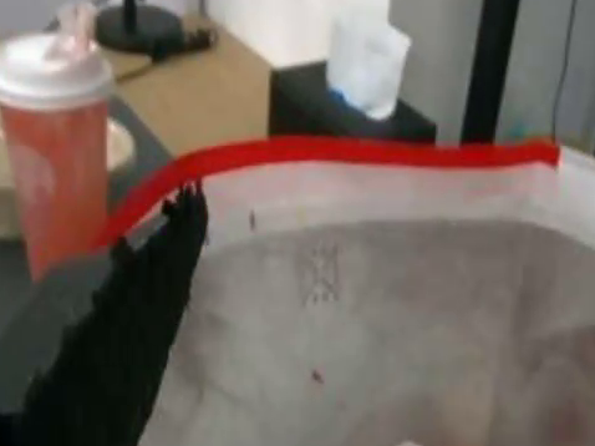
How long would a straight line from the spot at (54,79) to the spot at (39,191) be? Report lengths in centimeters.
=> Approximately 7.2 cm.
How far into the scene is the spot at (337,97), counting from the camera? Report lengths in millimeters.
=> Approximately 787 mm.
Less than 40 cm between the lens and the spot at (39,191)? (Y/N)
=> N.
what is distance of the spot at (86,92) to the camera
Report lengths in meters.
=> Approximately 0.507 m.
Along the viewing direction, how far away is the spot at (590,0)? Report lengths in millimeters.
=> Approximately 1119 mm.
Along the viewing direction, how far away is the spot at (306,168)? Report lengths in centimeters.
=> Approximately 21.8 cm.
